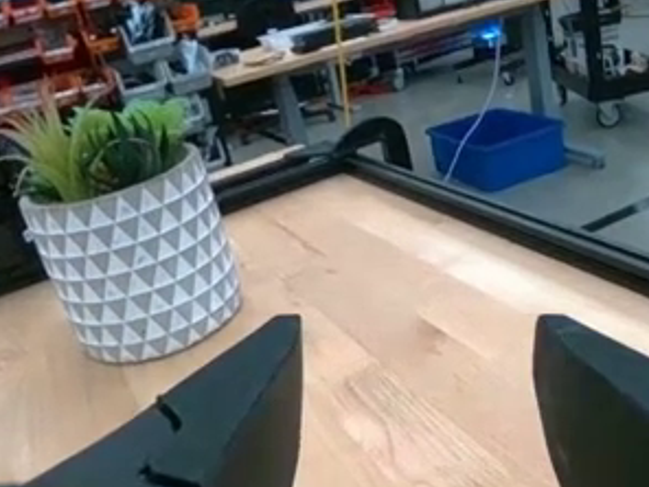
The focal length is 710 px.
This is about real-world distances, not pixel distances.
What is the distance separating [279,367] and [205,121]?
2.355 m

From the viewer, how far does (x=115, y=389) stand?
0.482 meters

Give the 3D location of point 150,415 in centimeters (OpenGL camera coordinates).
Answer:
(-1.8, -1.7, -7.3)

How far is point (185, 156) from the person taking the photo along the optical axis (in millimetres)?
504

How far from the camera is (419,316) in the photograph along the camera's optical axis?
47.5cm

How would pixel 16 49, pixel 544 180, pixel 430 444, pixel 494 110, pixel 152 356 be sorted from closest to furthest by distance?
pixel 430 444
pixel 152 356
pixel 16 49
pixel 544 180
pixel 494 110

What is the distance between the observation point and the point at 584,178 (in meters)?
2.675

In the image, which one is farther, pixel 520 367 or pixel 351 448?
pixel 520 367

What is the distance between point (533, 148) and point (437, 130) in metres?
0.467

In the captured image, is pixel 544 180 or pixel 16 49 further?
pixel 544 180

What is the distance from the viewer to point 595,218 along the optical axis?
92.65 inches

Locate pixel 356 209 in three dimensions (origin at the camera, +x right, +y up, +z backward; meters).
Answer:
(0.031, 0.033, -0.684)

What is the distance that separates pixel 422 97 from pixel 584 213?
166.0 cm

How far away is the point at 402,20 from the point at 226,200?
197.4 centimetres

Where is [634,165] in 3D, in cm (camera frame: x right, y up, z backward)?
(120.2, 30.2, -269.1)

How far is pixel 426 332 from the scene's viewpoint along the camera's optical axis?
0.455m

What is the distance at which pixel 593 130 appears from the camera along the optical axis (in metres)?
3.174

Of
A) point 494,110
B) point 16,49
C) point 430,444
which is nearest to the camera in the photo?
point 430,444

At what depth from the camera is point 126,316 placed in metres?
0.491

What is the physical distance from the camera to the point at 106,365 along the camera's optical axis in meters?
0.514

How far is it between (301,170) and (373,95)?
345.9cm

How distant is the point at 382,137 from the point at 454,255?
0.303 m

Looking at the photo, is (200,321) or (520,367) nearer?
(520,367)
